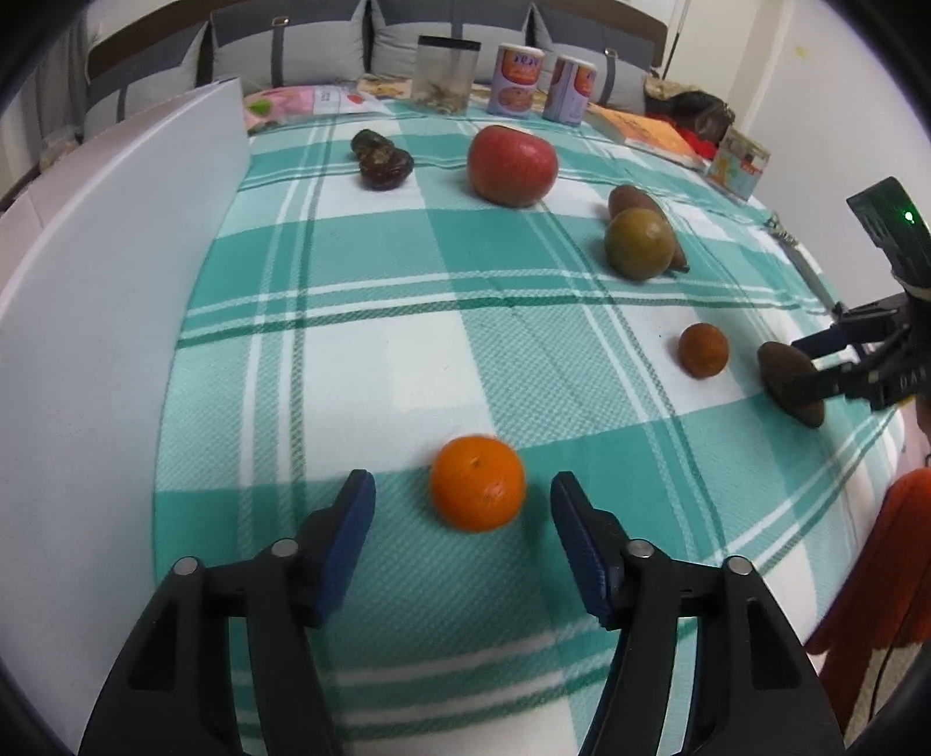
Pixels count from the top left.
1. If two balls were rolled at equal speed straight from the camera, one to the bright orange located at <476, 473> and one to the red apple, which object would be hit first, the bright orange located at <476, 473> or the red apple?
the bright orange
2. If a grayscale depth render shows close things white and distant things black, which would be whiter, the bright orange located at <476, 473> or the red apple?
the bright orange
